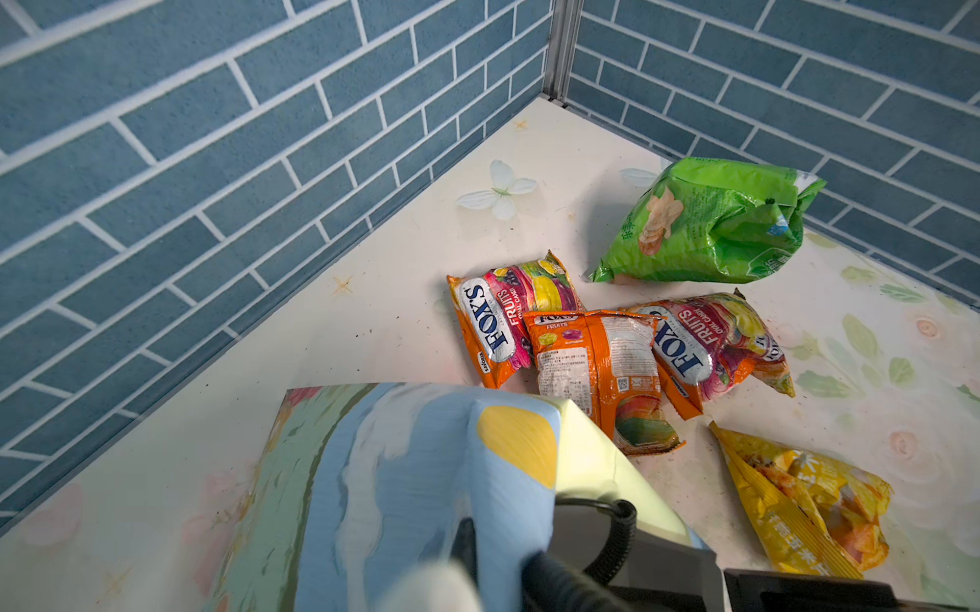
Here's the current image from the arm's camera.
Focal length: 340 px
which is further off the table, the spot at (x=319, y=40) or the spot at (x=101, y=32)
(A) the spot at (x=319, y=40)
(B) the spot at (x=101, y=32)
(B) the spot at (x=101, y=32)
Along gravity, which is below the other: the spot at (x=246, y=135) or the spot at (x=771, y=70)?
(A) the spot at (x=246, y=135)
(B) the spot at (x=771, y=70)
(B) the spot at (x=771, y=70)
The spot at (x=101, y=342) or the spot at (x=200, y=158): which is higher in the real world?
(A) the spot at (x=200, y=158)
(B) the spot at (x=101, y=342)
(A) the spot at (x=200, y=158)
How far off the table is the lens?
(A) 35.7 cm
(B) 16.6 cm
(A) 35.7 cm
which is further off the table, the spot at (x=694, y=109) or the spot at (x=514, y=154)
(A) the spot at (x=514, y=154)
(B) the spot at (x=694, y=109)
(B) the spot at (x=694, y=109)
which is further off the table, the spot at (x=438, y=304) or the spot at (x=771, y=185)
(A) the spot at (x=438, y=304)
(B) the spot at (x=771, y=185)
(B) the spot at (x=771, y=185)
